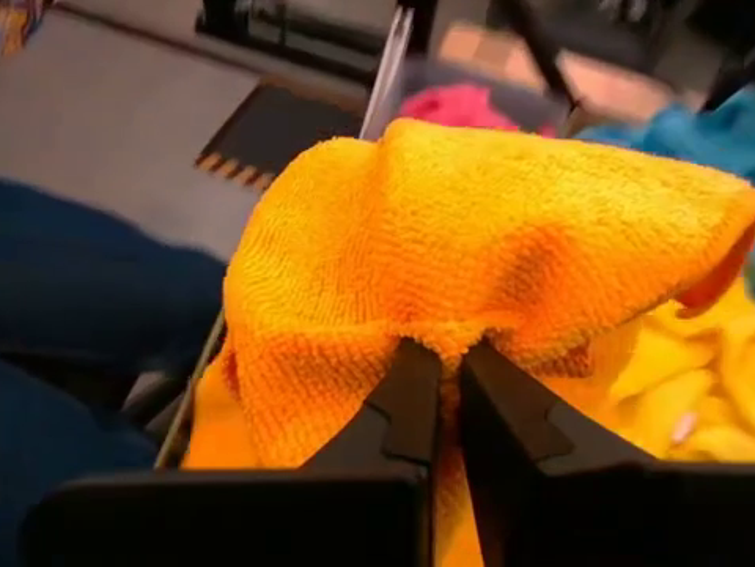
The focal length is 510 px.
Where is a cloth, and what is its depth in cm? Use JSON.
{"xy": [442, 235], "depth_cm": 10.8}
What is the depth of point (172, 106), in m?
1.78
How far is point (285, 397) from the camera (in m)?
0.11
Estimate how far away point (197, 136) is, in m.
1.71
